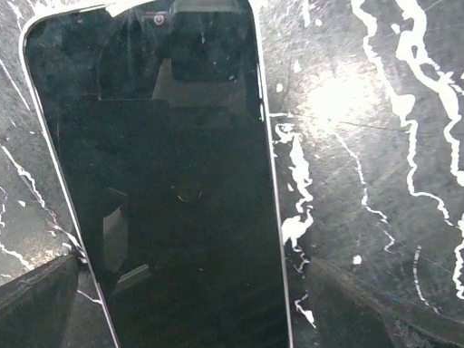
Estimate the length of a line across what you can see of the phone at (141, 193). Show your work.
Physical size ≈ 7.3 cm
Endpoints: (69, 203), (274, 176)
Size in pixels = √((274 - 69)² + (203 - 176)²) = 207 px
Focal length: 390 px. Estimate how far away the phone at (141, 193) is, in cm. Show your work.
Distance = focal length × physical size / size in pixels = 390 × 7.3 / 207 = 13.8 cm
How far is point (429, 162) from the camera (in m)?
0.14
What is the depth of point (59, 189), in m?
0.14
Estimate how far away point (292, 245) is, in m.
0.15
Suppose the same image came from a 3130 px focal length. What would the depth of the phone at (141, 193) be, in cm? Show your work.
Distance = focal length × physical size / size in pixels = 3130 × 7.3 / 207 = 110.4 cm
